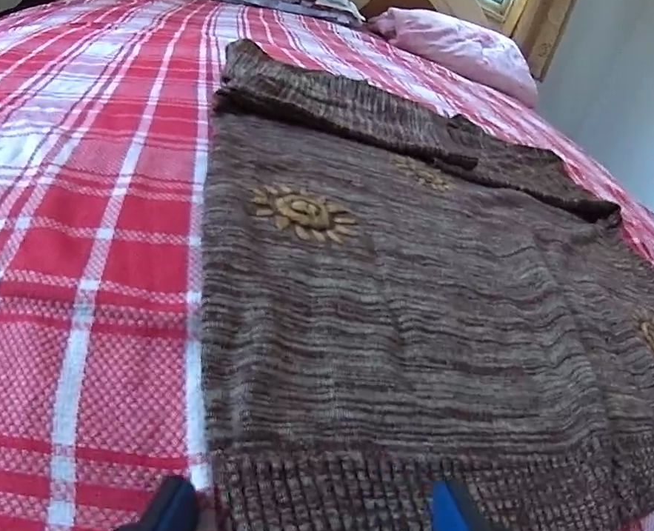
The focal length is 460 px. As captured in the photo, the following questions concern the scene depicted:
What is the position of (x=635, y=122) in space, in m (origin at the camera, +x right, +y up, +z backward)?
(1.534, 0.825, -1.846)

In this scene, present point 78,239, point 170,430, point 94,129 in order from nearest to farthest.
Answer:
point 170,430
point 78,239
point 94,129

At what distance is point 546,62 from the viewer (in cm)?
185.9

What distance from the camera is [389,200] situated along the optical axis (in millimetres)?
288

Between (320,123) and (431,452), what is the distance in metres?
0.289

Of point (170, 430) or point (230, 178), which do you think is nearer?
point (170, 430)

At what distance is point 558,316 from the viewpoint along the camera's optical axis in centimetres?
21.8

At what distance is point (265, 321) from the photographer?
15.7cm

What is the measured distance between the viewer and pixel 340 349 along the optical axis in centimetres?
16.0

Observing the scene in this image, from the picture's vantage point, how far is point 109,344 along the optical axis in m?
0.137

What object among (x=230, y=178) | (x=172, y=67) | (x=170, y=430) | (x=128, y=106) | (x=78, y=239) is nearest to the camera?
(x=170, y=430)

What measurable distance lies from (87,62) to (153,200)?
328mm

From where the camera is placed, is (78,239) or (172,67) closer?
(78,239)

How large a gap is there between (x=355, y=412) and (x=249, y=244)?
0.088 meters

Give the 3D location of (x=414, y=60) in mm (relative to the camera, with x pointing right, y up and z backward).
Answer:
(247, 603, -1202)

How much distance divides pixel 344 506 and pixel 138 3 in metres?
1.229

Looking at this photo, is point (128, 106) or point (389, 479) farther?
point (128, 106)

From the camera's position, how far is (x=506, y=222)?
0.332m

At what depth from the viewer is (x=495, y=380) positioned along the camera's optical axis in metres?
0.176

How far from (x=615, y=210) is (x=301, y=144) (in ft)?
1.139

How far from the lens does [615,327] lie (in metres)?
0.257

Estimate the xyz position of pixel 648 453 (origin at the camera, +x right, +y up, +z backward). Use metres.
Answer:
(0.166, -0.084, -0.173)

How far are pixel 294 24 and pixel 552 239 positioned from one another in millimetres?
1026
